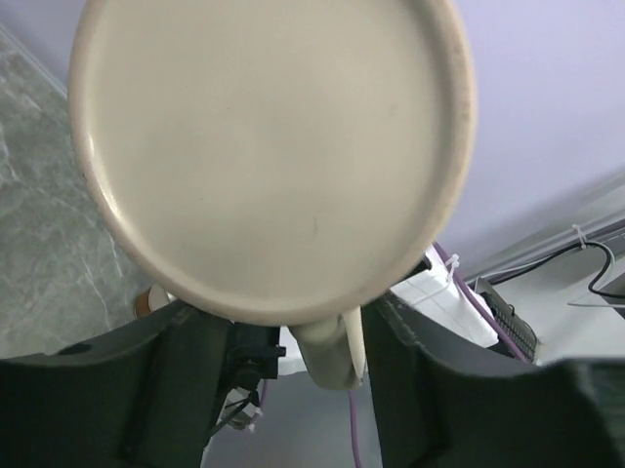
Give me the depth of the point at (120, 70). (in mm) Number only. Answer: 88
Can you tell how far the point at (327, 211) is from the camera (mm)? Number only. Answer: 89
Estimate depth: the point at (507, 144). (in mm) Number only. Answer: 643
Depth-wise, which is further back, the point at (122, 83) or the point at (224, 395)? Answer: point at (224, 395)
